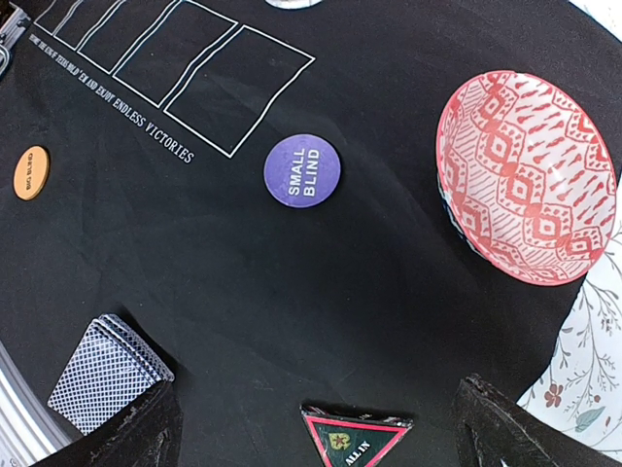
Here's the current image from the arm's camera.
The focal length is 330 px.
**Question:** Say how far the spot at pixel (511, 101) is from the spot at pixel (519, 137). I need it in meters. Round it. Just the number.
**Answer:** 0.03

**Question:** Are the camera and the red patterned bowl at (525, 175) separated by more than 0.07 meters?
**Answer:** yes

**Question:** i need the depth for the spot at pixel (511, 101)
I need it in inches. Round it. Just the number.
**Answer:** 6

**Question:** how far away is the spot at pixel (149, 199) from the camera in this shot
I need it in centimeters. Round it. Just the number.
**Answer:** 21

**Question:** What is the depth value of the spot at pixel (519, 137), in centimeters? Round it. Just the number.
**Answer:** 18

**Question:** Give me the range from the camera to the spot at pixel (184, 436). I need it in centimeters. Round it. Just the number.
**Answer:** 18

